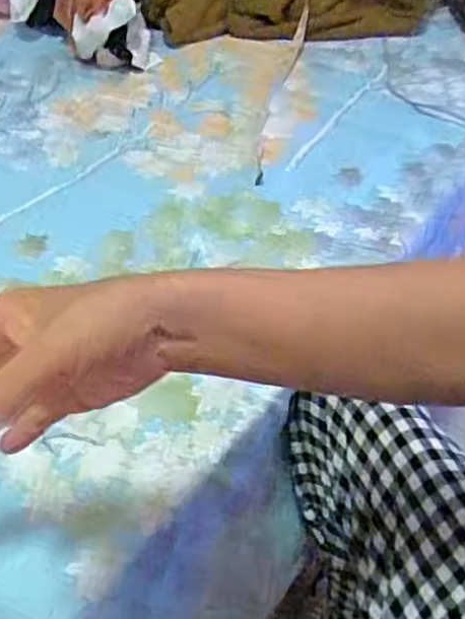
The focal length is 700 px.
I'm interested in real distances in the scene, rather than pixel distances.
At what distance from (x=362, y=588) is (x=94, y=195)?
0.48 metres

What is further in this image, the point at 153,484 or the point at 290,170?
the point at 290,170

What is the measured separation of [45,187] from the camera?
795mm

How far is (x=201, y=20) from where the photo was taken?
3.558 ft

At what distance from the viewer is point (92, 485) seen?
1.688 ft

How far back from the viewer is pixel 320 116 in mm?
895

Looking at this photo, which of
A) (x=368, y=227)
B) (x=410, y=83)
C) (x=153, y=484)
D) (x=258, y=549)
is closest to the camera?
(x=153, y=484)

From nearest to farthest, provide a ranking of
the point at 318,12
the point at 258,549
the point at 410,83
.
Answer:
the point at 258,549 → the point at 410,83 → the point at 318,12

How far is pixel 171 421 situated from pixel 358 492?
16.5 centimetres

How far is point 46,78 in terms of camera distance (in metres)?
1.01

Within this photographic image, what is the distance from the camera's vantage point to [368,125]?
86.6 centimetres

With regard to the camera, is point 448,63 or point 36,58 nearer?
point 448,63

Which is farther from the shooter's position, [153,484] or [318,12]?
[318,12]

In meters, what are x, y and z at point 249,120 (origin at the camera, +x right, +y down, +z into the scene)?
(0.021, -0.243, 0.882)

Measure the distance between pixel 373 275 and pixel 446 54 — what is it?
737 mm

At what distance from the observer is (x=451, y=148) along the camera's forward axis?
2.709ft

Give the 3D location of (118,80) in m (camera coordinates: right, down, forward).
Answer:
(-0.168, -0.337, 1.001)

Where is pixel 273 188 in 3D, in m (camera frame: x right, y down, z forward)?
(0.045, -0.136, 0.776)

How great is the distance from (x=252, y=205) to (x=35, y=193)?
0.25 metres

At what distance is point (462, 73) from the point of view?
0.95 metres

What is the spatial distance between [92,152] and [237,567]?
0.51 m

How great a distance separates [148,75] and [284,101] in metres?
0.21

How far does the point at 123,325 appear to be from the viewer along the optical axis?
32.7 cm
